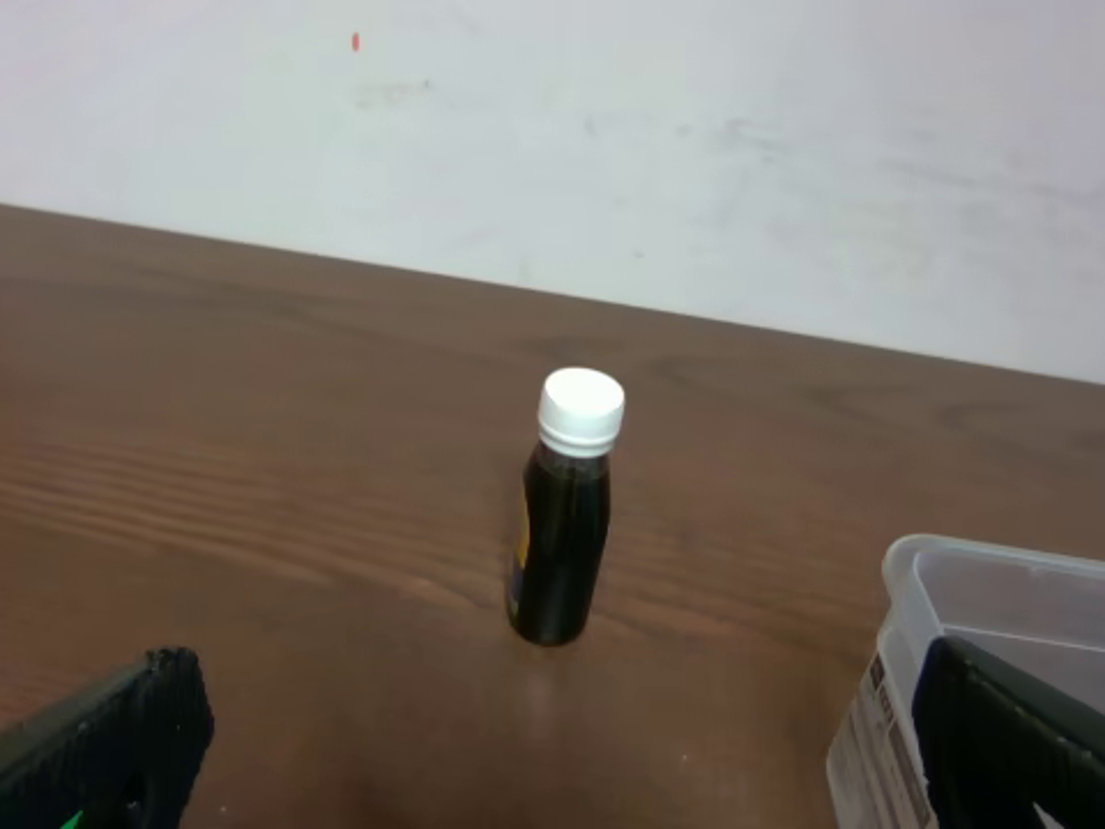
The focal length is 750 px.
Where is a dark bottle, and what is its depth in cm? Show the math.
Location: (581, 404)
Edges: (527, 501), (609, 512)
Size in pixels = sqrt((609 - 527)^2 + (512 - 501)^2) = 83 px
True size: about 3.1 cm
Depth = focal length * true size / size in pixels = 750 * 3.1 / 83 = 28.0 cm
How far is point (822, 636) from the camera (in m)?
0.33
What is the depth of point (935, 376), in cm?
58.6
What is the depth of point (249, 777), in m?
0.25
